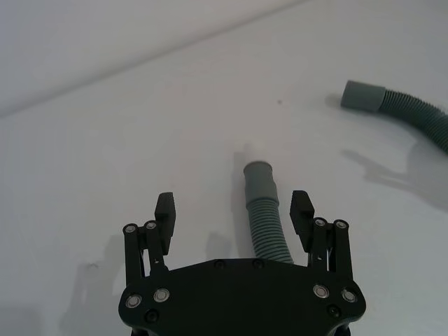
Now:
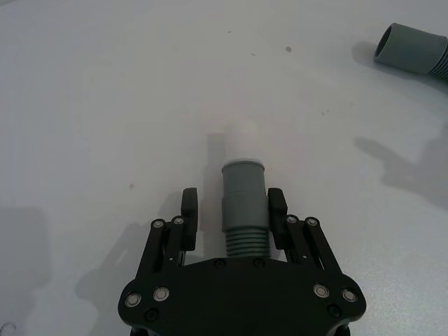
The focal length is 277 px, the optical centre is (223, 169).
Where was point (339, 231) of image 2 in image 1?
hidden
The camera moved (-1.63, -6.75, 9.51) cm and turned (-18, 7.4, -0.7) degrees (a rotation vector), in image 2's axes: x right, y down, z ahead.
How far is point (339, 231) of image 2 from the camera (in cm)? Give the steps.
Match in image 1: hidden, so can't triangulate
Depth by eye ≈ 16.2 cm
